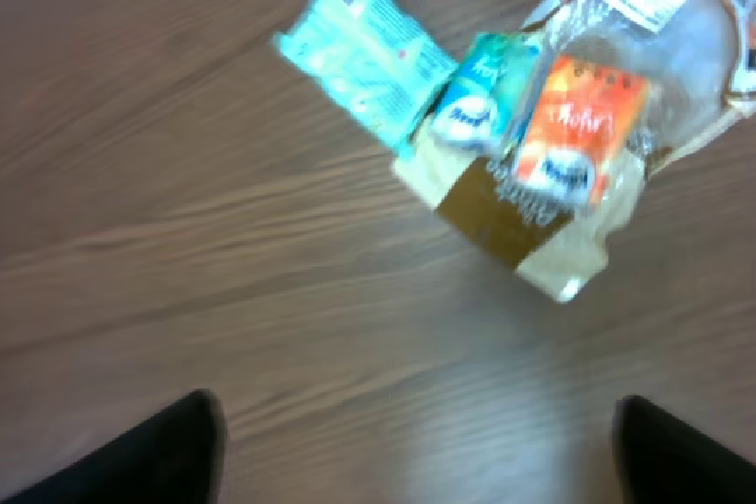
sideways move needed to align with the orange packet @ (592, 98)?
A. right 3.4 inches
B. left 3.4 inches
A
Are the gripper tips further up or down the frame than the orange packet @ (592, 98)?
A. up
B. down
B
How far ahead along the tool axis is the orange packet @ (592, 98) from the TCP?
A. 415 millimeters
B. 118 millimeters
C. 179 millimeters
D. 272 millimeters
C
